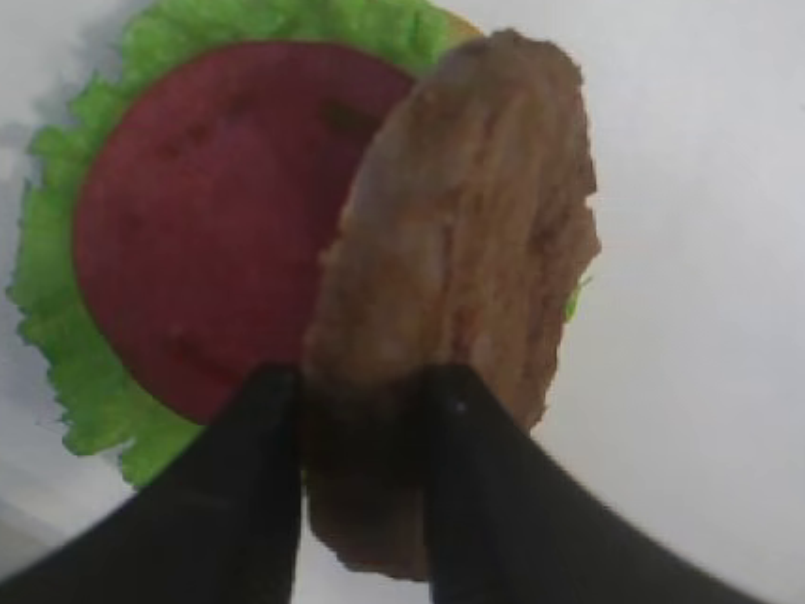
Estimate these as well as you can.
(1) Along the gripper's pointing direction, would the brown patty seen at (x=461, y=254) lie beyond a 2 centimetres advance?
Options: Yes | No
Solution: No
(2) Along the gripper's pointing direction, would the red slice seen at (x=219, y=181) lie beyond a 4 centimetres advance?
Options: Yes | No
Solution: Yes
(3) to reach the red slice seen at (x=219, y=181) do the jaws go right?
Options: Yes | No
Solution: No
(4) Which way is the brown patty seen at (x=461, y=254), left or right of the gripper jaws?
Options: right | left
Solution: right
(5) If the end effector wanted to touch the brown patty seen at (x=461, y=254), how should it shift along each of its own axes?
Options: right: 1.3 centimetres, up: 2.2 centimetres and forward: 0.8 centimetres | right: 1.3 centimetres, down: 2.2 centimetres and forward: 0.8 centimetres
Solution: right: 1.3 centimetres, up: 2.2 centimetres and forward: 0.8 centimetres
